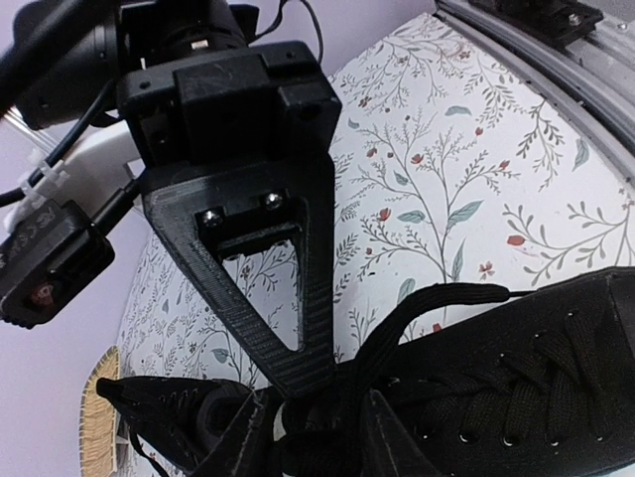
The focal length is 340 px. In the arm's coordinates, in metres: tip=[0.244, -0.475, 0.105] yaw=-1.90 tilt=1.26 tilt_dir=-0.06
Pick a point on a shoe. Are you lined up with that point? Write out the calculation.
Shoe: pixel (521, 392)
Where the gripper would land if lowered vertically: (323, 406)
Gap right in the image ≈ 0.053 m
Gap up in the image ≈ -0.002 m
Image right, in the arm's axes = (cos(yaw), sin(yaw)) = (cos(-1.90), sin(-1.90)) = (-0.323, -0.946)
Image up, in the arm's axes = (-sin(yaw), cos(yaw)) = (0.946, -0.323)
Move = gap right · image right + gap up · image up = 0.053 · (-0.323, -0.946) + (-0.002) · (0.946, -0.323) = (-0.019, -0.049) m
Target = tip + move = (0.244, -0.475) + (-0.019, -0.049) = (0.225, -0.524) m
Distance to move = √((-0.019)² + (-0.049)²) = 0.053 m
Lined up (within 0.02 m)? 0.053 ≥ 0.02, so no
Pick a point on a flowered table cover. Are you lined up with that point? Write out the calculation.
Flowered table cover: pixel (468, 184)
Where the gripper would land if lowered vertically: (323, 406)
Gap right in the image ≈ 0.059 m
Gap up in the image ≈ 0.148 m
Image right, in the arm's axes = (cos(yaw), sin(yaw)) = (cos(-1.90), sin(-1.90)) = (-0.323, -0.946)
Image up, in the arm's axes = (-sin(yaw), cos(yaw)) = (0.946, -0.323)
Move = gap right · image right + gap up · image up = 0.059 · (-0.323, -0.946) + 0.148 · (0.946, -0.323) = (0.121, -0.104) m
Target = tip + move = (0.244, -0.475) + (0.121, -0.104) = (0.365, -0.579) m
Distance to move = √(0.121² + (-0.104)²) = 0.160 m
Lined up (within 0.02 m)? 0.160 ≥ 0.02, so no
